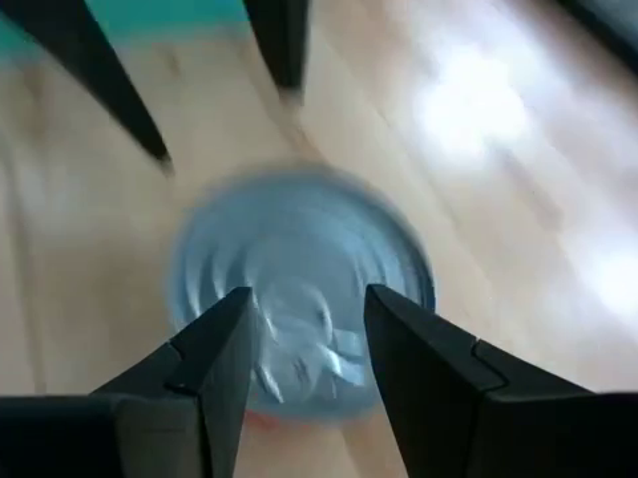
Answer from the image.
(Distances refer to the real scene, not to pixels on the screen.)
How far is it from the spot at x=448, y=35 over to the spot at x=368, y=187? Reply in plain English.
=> Close to 14.7 centimeters.
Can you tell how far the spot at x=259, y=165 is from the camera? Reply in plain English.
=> About 19.8 centimeters.
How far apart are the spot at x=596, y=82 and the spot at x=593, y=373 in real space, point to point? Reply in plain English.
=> ~20.0 centimeters
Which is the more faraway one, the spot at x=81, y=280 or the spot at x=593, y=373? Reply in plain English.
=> The spot at x=593, y=373.
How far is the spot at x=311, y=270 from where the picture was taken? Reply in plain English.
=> The spot at x=311, y=270 sits about 13.2 centimeters away.
